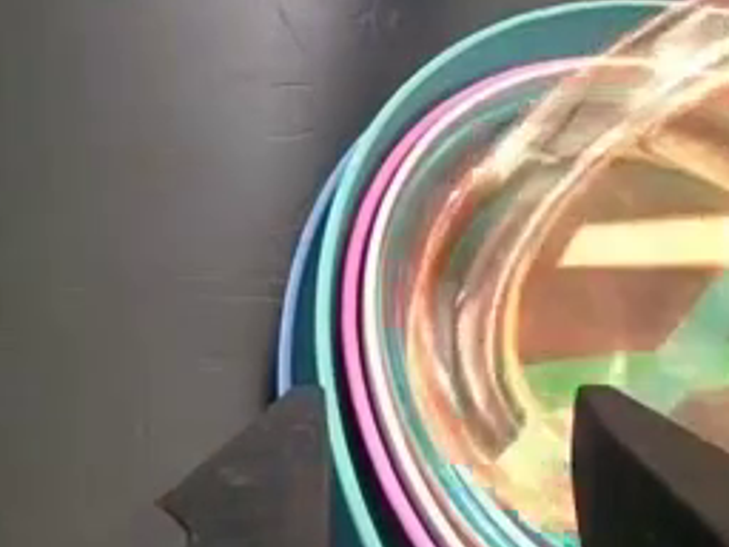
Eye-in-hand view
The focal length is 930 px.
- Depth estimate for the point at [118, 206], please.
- 10.0 inches
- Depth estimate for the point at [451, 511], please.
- 7.5 inches
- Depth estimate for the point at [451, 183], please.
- 9.6 inches
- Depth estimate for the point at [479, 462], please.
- 8.0 inches
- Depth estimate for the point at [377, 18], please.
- 12.6 inches
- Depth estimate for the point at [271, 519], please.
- 2.8 inches
